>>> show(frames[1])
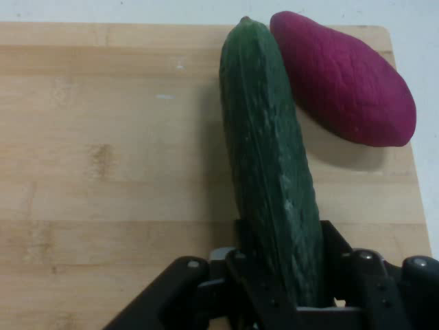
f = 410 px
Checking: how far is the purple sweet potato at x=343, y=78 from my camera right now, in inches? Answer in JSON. {"value_in": 8.7}
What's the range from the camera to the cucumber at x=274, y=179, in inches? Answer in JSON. {"value_in": 6.0}
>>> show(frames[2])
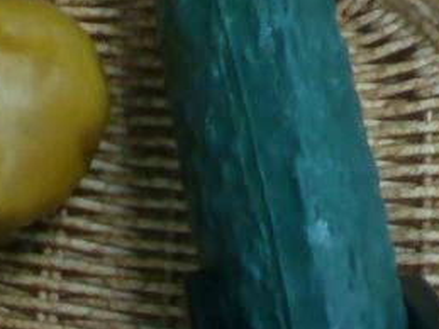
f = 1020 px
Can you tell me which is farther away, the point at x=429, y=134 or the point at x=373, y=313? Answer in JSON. {"value": "point at x=429, y=134"}
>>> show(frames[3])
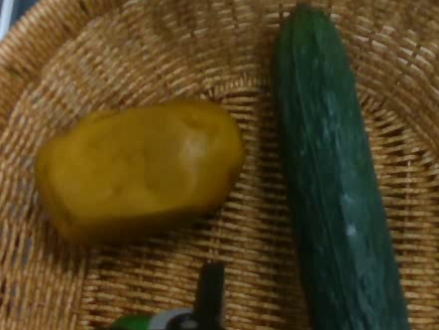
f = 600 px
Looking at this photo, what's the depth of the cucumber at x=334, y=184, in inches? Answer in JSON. {"value_in": 9.1}
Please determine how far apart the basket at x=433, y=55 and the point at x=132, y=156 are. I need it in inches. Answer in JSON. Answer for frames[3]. {"value_in": 5.3}
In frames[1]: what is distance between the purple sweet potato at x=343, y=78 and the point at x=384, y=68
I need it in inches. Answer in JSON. {"value_in": 0.9}
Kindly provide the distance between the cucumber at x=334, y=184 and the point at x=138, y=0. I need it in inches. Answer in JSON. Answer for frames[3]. {"value_in": 4.7}
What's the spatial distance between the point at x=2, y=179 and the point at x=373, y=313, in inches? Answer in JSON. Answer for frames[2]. {"value_in": 3.3}
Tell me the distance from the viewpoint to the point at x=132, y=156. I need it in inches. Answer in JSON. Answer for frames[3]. {"value_in": 9.8}
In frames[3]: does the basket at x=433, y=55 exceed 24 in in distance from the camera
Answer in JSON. {"value": false}
